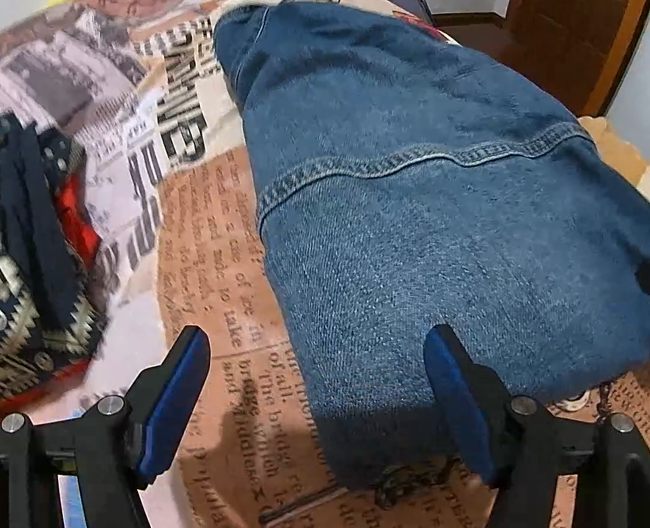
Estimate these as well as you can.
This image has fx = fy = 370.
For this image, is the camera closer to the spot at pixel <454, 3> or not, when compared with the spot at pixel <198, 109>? No
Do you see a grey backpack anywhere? No
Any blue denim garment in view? Yes
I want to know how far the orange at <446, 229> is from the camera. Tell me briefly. I'd need a view that shows the orange, and this one doesn't.
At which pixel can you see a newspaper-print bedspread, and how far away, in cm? <221, 235>, 21.7 cm
